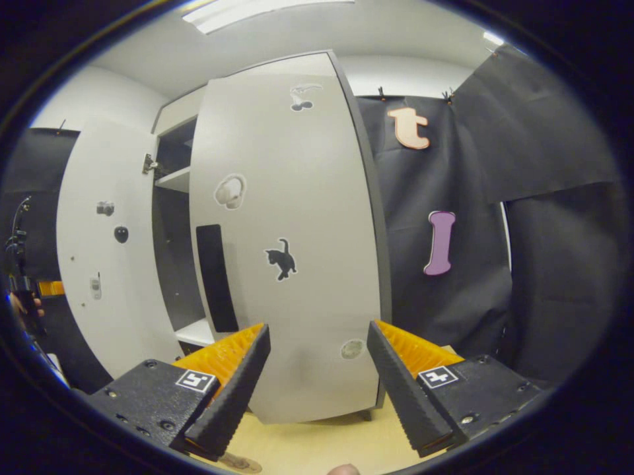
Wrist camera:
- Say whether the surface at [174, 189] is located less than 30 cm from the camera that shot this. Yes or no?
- No.
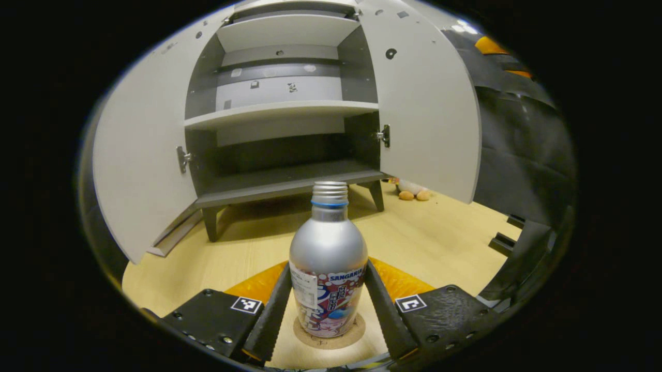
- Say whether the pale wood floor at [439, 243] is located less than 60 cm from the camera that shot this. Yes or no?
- Yes.
